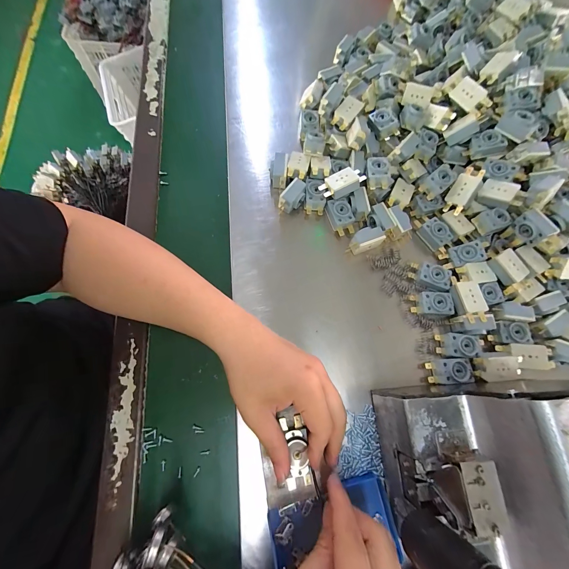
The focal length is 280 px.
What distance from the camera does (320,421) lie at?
22.8 cm

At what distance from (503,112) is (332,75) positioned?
0.240 m

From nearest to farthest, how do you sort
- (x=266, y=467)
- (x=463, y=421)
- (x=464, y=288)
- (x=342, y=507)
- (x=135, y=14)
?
1. (x=342, y=507)
2. (x=463, y=421)
3. (x=266, y=467)
4. (x=464, y=288)
5. (x=135, y=14)

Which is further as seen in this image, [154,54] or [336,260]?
[154,54]

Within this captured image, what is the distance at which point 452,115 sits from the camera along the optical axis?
1.190ft

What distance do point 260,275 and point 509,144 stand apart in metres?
0.361

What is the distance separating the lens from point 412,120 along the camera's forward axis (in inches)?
15.09

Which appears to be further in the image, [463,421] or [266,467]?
[266,467]

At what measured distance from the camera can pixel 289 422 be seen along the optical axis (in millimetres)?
268

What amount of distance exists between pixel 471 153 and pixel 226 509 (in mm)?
514

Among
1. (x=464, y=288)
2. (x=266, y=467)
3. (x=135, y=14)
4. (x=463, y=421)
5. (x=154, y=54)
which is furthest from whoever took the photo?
(x=135, y=14)

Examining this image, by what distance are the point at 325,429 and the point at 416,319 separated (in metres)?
0.183

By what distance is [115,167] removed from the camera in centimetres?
87.0

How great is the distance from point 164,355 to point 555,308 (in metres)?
0.470

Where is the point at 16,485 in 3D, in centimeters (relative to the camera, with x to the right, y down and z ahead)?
(-22.7, 17.0, 23.3)

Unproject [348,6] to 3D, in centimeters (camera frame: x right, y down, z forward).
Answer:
(16.9, -73.1, 72.4)

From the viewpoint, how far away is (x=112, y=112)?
4.702 ft

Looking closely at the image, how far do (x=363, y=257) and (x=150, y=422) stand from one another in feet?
1.039

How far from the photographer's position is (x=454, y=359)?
0.307 metres

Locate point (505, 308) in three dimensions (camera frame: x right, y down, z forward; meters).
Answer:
(0.261, 0.028, 0.325)

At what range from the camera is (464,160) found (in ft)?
1.258

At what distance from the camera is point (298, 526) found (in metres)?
0.258

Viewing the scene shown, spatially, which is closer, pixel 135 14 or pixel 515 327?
pixel 515 327
